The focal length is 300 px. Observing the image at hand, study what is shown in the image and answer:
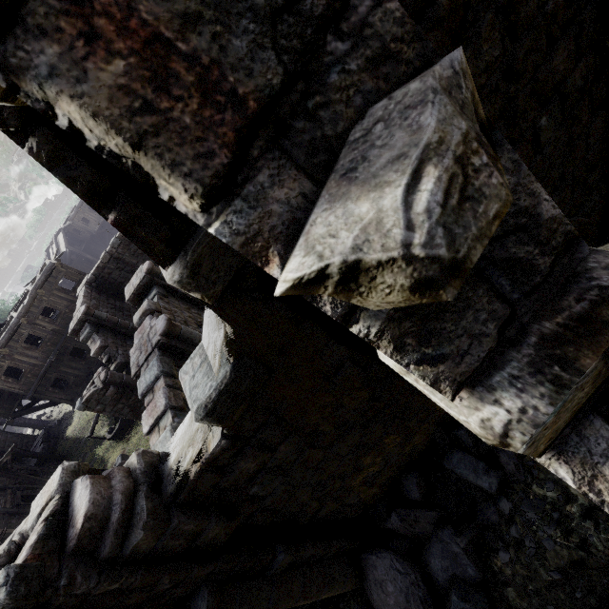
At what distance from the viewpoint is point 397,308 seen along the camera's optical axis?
0.95 meters

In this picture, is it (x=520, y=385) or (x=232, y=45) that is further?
(x=520, y=385)

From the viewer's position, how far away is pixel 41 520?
9.87 feet

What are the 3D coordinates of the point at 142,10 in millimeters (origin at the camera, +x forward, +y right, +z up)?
(628, -335, 605)

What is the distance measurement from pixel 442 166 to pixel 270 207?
1.32 feet

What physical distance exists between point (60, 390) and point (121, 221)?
89.8ft

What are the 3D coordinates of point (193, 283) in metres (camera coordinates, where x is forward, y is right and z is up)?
(2.29, -0.83, 0.16)

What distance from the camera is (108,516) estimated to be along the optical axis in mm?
3043

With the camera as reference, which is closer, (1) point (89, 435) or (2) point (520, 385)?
(2) point (520, 385)

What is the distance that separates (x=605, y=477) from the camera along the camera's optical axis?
126 centimetres

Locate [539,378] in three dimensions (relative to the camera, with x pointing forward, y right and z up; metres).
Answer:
(1.01, 0.78, -0.25)

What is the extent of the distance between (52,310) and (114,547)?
1442 inches

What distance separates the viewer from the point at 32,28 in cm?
60

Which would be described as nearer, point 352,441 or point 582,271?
point 582,271

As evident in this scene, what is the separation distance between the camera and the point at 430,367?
1.04m

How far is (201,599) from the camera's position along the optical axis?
3.57 meters

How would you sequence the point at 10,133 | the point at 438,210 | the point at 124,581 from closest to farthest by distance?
the point at 438,210
the point at 10,133
the point at 124,581

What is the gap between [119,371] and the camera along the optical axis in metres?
15.1

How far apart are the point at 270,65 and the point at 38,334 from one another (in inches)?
1110

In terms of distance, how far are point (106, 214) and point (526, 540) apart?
7228mm

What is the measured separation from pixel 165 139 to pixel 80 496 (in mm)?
3921

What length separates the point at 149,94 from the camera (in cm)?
67

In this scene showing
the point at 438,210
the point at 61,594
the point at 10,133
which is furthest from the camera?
the point at 61,594
